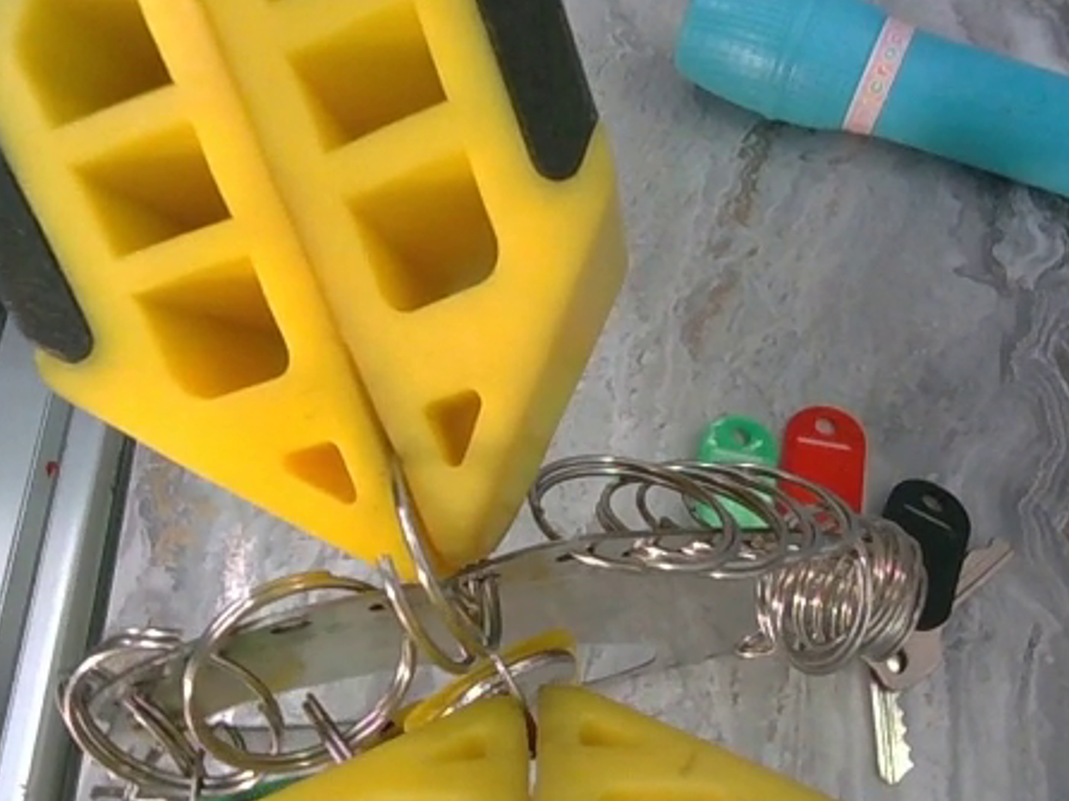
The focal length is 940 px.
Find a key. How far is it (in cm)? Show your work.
Position in the image: (893, 756)
Edges: (885, 690), (897, 783)
Size in pixels = sqrt((897 - 885)**2 + (783 - 690)**2) = 94 px
Real size ~ 2.1 cm
Depth = focal length * real size / size in pixels = 940 * 2.1 / 94 = 21.0 cm
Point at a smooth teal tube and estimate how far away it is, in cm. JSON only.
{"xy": [776, 41], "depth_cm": 29.5}
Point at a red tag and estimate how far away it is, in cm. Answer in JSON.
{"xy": [823, 436], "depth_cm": 24.5}
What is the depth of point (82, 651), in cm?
24.5
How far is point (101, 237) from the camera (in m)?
0.073
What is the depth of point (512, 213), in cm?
7.2
